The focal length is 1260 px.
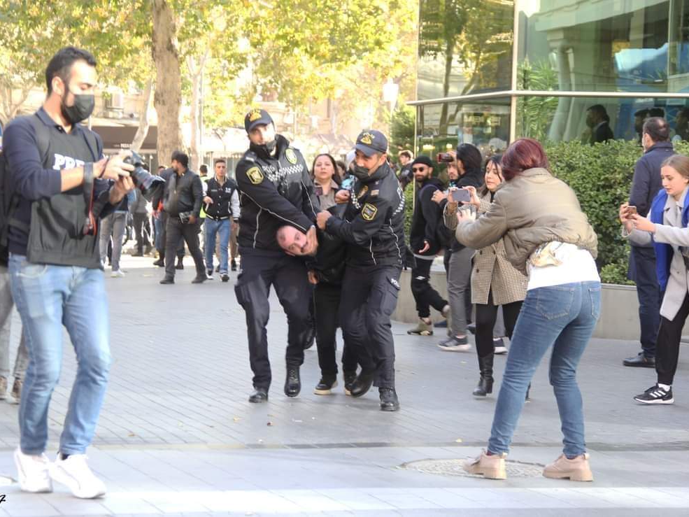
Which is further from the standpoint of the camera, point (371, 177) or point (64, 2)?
point (64, 2)

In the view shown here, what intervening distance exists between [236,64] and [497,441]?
30.3 meters

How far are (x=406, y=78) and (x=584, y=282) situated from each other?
53523mm

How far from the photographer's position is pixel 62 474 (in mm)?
5510

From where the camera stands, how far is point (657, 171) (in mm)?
10441

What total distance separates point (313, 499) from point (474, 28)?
1114 cm

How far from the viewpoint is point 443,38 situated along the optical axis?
16627 millimetres

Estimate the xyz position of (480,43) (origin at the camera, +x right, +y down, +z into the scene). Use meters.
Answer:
(1.70, -2.69, 15.84)

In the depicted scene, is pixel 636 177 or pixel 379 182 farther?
pixel 636 177

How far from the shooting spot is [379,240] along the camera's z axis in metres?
8.44

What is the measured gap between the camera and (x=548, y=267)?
6212mm

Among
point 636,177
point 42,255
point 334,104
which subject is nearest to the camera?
point 42,255

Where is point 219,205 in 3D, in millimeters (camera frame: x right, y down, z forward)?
(-1936, -827, 19654)

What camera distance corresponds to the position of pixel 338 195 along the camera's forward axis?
929cm

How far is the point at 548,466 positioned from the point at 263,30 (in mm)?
24920

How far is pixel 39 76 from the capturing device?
36144mm

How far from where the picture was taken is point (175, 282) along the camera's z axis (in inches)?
756

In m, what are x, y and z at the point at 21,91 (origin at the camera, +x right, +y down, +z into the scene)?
(-13.35, -6.88, 52.20)

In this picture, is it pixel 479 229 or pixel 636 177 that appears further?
pixel 636 177

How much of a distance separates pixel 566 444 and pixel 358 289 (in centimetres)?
252

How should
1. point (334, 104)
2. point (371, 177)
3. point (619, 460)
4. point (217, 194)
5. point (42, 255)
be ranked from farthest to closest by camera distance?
point (334, 104), point (217, 194), point (371, 177), point (619, 460), point (42, 255)

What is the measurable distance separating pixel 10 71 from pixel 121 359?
37278 mm

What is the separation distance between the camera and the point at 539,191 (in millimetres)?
6287
